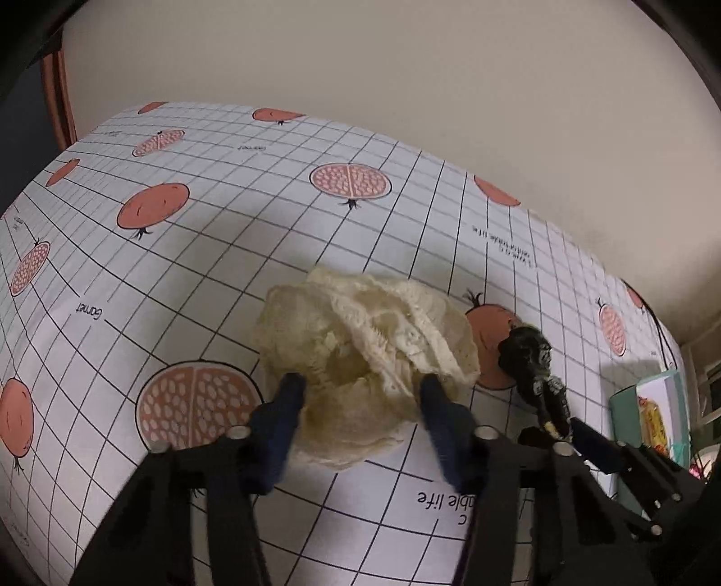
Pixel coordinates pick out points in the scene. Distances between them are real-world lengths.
### What is the Euclidean distance between the spot at pixel column 361, row 460 and the spot at pixel column 311, row 309? A rough figure will do. Say it as you would aloud.
Three inches

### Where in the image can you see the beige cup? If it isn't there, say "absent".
absent

### Say the depth of the spot at pixel column 540, row 311. A rough figure will do. Say it as you would aloud.
Eight inches

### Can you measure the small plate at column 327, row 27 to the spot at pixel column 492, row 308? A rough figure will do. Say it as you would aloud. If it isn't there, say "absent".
absent

